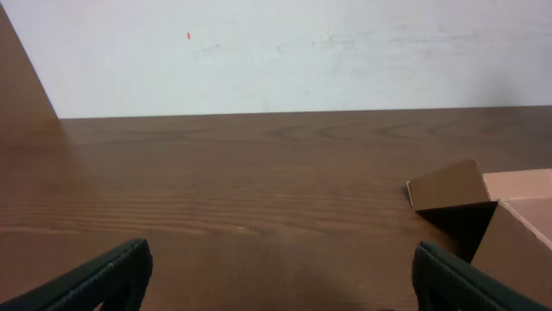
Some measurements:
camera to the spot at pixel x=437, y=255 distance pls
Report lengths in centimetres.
8.2 cm
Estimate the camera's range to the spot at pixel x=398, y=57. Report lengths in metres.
0.530 m
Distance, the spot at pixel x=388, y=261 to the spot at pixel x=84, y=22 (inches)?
25.8 in
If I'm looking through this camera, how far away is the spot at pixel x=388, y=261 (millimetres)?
283 mm
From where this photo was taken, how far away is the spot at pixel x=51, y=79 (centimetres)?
59.6 cm
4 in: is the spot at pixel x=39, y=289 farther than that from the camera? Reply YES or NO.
NO
